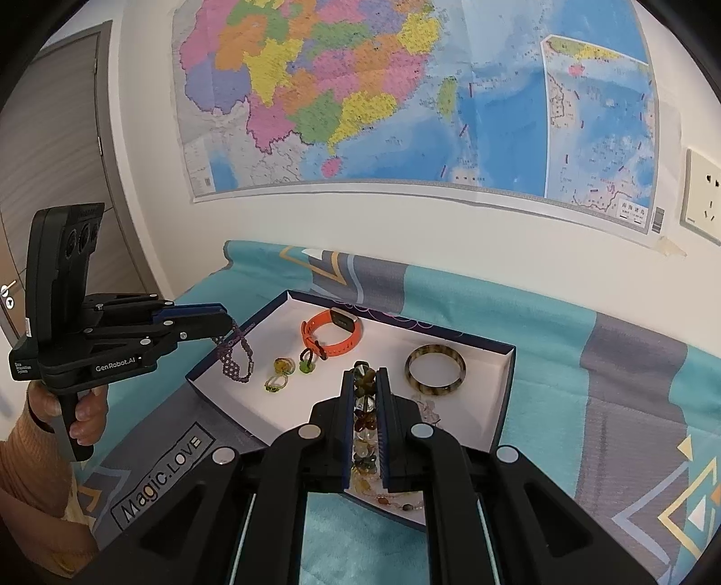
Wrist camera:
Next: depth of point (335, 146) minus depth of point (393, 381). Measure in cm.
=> 6.2 centimeters
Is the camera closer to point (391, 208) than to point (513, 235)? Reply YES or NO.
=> NO
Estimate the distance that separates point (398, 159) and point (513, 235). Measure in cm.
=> 15.9 centimeters
